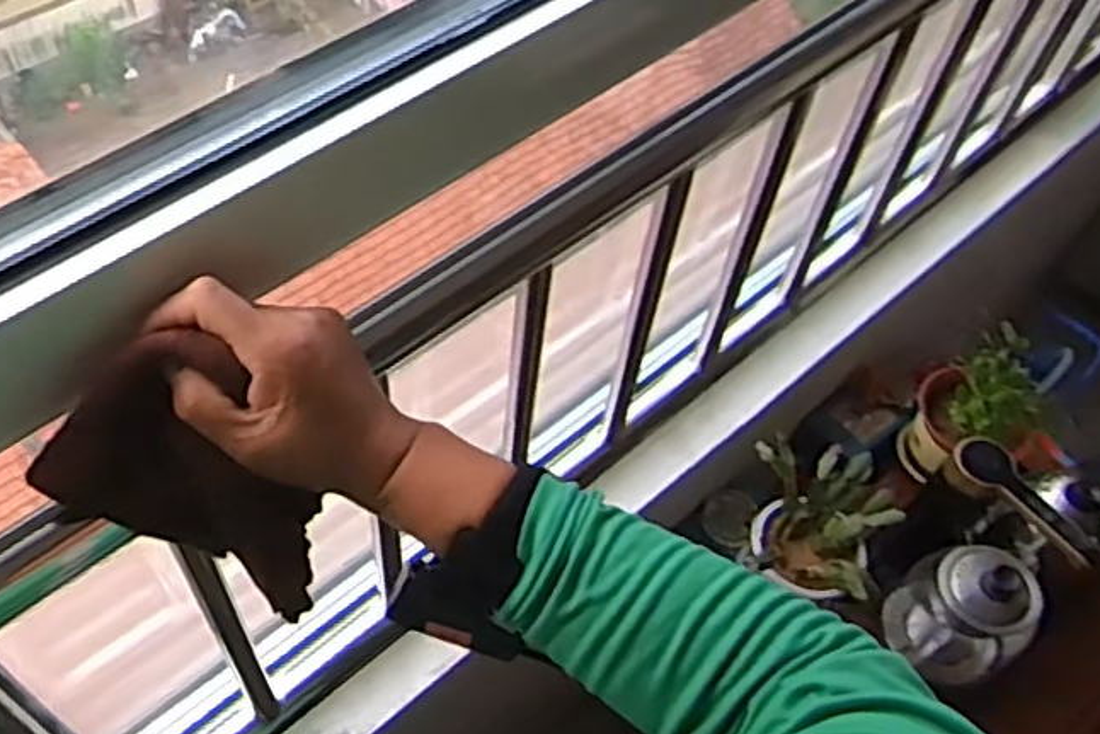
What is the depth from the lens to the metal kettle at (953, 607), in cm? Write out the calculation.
Opposite edges: (881, 611), (1045, 611)
Actual size across the line of sight ≈ 16.9 cm
Size in the image = 1045 − 881 = 164 px
Focal length ≈ 980 px
Depth = focal length × actual size / size in the image = 980 × 16.9 / 164 = 101.0 cm
